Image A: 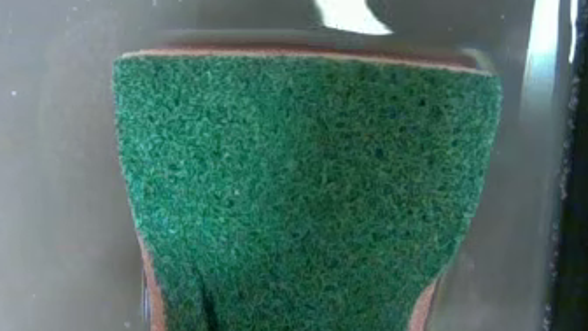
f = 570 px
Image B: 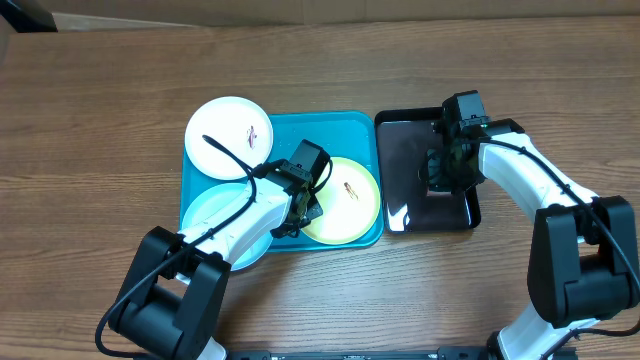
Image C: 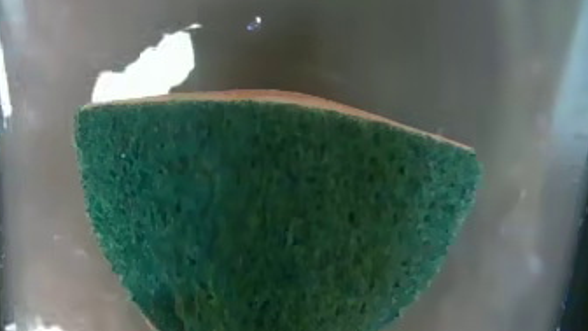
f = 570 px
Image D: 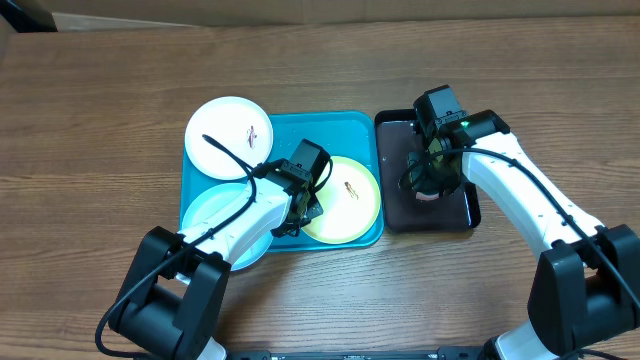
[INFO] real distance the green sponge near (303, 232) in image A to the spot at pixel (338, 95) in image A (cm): 2.0
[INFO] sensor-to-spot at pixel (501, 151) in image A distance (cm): 10.8
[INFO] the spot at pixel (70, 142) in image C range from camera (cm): 15.7
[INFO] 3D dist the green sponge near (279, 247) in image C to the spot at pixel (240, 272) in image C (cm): 0.6
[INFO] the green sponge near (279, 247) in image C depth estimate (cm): 7.5
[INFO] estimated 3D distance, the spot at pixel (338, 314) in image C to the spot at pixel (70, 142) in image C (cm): 10.9
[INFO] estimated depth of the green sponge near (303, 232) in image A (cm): 8.3
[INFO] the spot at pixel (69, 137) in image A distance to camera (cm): 10.7
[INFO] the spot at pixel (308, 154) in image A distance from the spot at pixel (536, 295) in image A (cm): 6.2
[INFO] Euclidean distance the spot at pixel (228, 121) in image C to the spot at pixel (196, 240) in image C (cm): 1.7
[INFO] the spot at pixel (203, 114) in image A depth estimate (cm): 8.0
